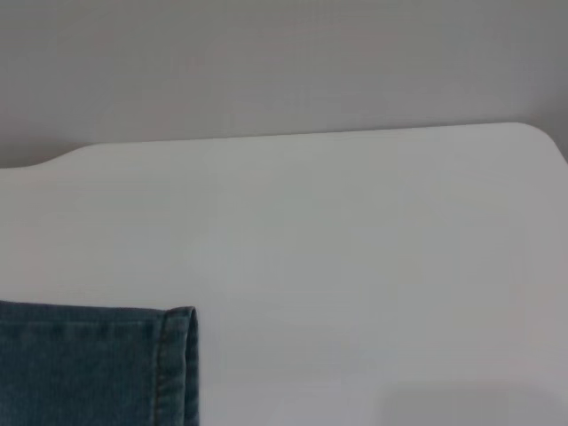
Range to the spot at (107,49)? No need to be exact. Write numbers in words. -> Fourteen inches
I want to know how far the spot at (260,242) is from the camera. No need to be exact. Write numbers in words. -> Fifteen inches
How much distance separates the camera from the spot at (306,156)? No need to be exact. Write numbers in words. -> Seventeen inches
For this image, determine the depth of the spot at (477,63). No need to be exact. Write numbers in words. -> Sixteen inches
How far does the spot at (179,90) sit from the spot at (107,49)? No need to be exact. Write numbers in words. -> Two inches
